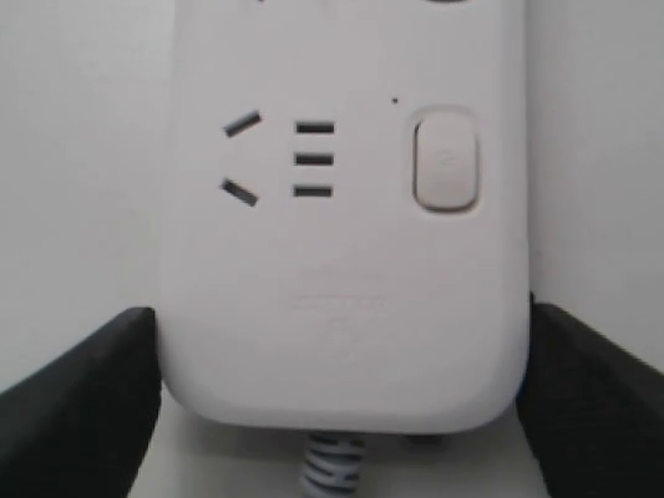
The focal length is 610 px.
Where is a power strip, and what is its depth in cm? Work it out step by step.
Position in the image: (338, 253)
Endpoints: (178, 187), (527, 187)
Apparent span = 527 - 178 = 349 px
Real span ≈ 6.6 cm
Distance from the camera = focal length · real span / apparent span = 610 · 6.6 / 349 = 11.5 cm
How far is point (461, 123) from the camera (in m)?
0.115
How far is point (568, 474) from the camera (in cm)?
9.3
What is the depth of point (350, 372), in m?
0.109
